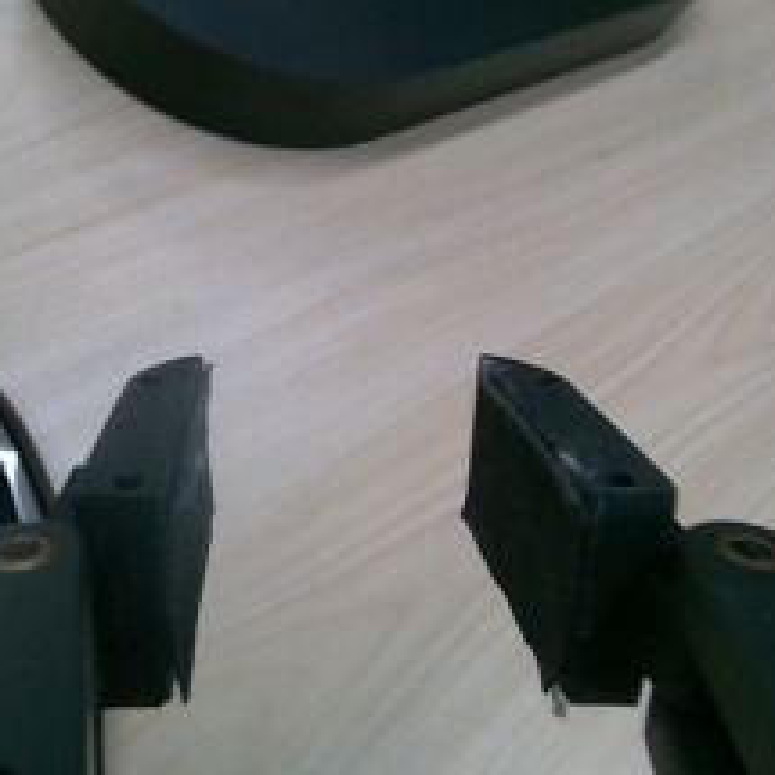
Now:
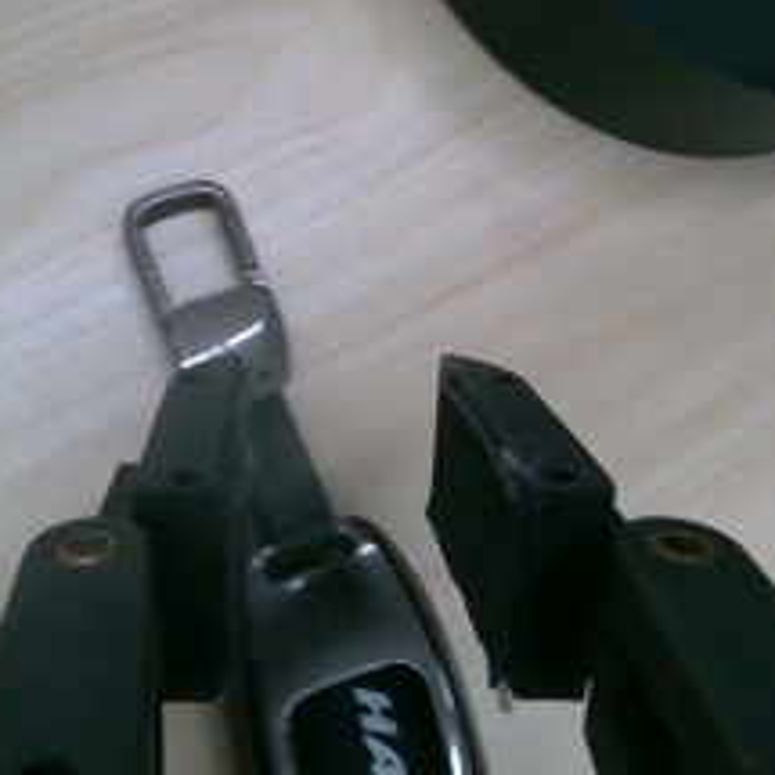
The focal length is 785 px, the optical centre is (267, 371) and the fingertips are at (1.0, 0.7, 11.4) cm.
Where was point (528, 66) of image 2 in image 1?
[130, 77]
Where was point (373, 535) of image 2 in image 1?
out of view
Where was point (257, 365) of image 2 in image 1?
out of view
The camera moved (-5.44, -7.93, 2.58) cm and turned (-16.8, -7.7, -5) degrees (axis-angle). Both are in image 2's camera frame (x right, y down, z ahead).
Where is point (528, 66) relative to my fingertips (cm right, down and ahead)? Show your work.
In image 1: (130, 77)
Lens distortion: small
With the camera's turn undone = (130, 77) rotated by (16.8, 7.7, 5) degrees = (264, -230)
Shift in y = -230 - 66 = -296 px
Pixels from centre = -230 - 371 = -601 px
Depth = (focal length * move down - pixels from centre * move ahead) / shift = (785 * (-7.93) - (-601) * 2.58) / (-296) = (-6225.05 - (-1550.58)) / (-296) = -4674.47 / (-296) = 15.8 cm
Right of the camera = (x - centre x) * depth / focal length = (528 - 267) * 15.8 / 785 = 5.3 cm
Down from the camera = (y - centre y) * depth / focal length = (66 - 371) * 15.8 / 785 = -6.1 cm
Offset = (right, down, depth) - fingertips = (5.3, -6.1, 15.8) - (1.0, 0.7, 11.4) = (4.3, -6.8, 4.4) cm
Between the fingers? no
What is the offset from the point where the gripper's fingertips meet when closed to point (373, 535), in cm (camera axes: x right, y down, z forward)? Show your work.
In image 1: out of view, so can't triangulate
Estimated depth ≈ 13.2 cm
Right of the camera = (x - centre x) * depth / focal length = (373 - 267) * 13.2 / 785 = 1.8 cm
Down from the camera = (y - centre y) * depth / focal length = (535 - 371) * 13.2 / 785 = 2.8 cm
Offset = (right, down, depth) - fingertips = (1.8, 2.8, 13.2) - (1.0, 0.7, 11.4) = (0.8, 2.1, 1.8) cm
Between the fingers? no
